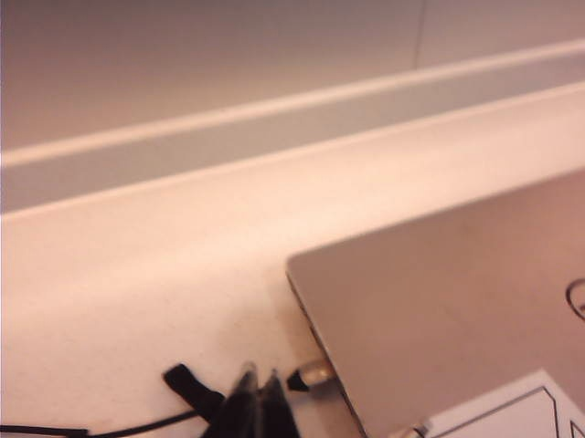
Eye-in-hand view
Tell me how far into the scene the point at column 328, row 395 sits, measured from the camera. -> around 0.232 metres
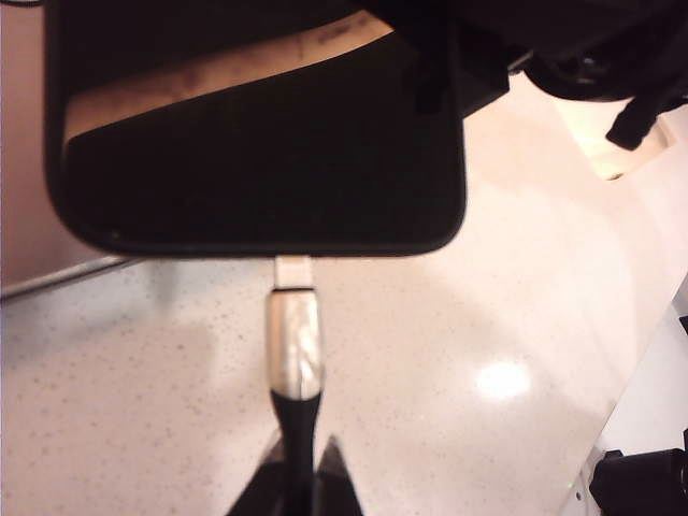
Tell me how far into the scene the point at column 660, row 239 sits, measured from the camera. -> around 0.544 metres
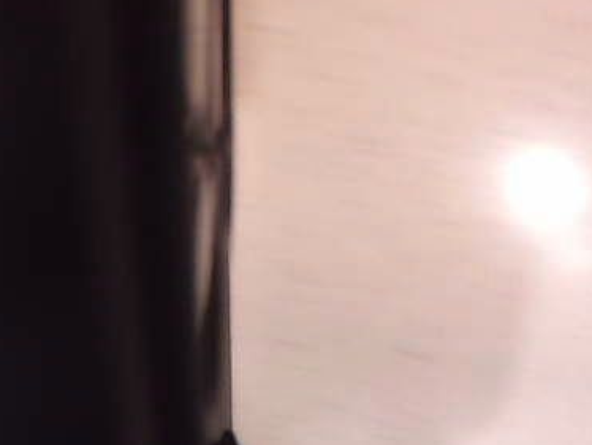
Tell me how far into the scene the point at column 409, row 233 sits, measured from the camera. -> around 0.131 metres
